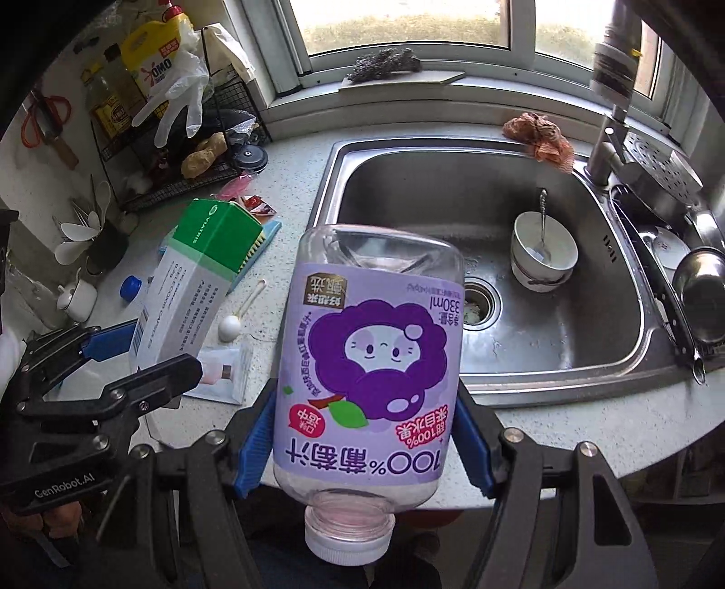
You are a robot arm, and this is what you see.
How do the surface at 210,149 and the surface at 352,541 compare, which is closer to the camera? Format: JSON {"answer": "surface at 352,541"}
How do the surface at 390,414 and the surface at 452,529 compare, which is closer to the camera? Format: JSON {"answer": "surface at 390,414"}
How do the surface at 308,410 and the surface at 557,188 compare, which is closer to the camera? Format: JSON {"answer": "surface at 308,410"}
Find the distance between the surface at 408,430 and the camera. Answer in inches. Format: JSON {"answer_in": 3.2}
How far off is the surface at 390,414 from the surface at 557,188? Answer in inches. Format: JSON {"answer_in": 19.5}
